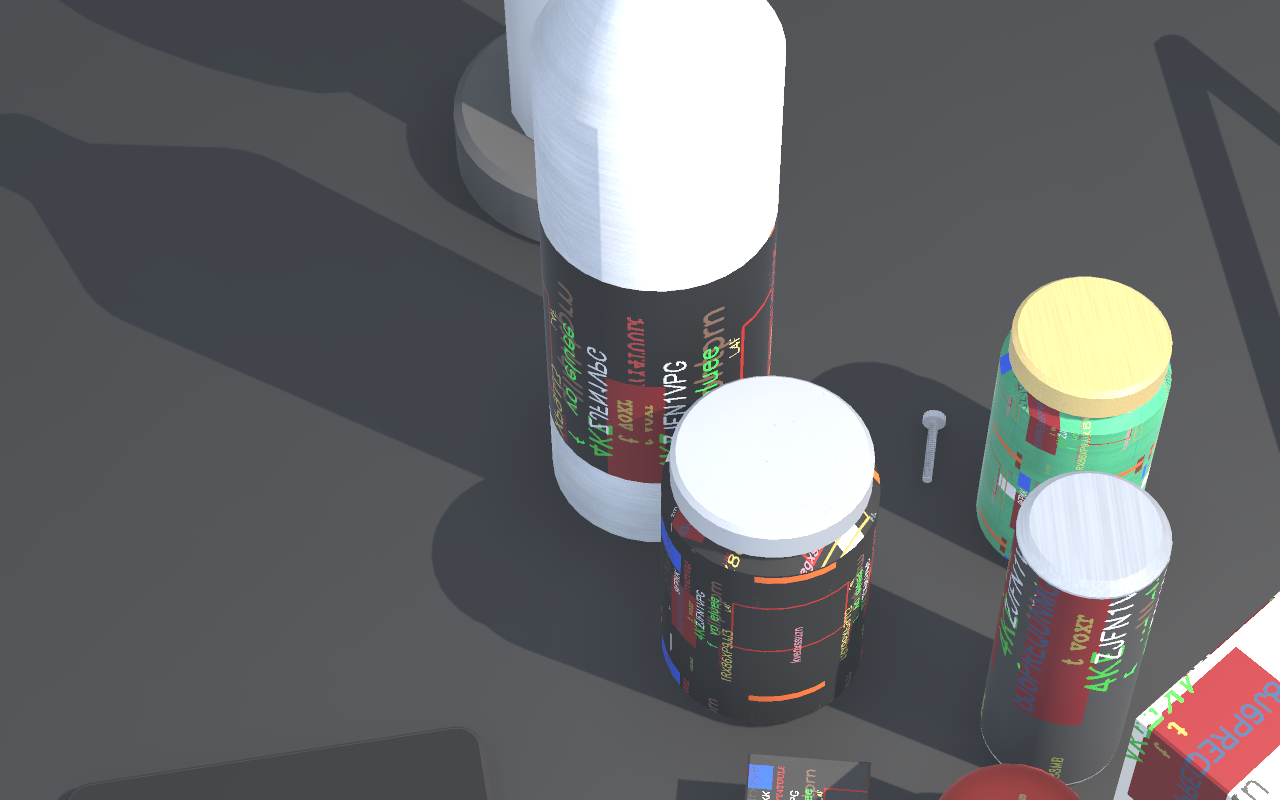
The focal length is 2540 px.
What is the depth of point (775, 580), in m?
0.888
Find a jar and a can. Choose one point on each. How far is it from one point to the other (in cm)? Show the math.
Jar: pixel (767, 548), depth: about 87.8 cm
Can: pixel (1074, 623), depth: about 86.3 cm
Gap across the image: about 10.7 cm
Depth gap = 87.8 - 86.3 = 1.5 cm
Distance = sqrt(gap across the image^2 + depth gap^2) = sqrt(10.7^2 + 1.5^2) = 10.8 cm
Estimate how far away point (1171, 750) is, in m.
0.736
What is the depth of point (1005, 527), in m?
0.996
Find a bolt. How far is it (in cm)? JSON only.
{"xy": [933, 426], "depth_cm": 105.0}
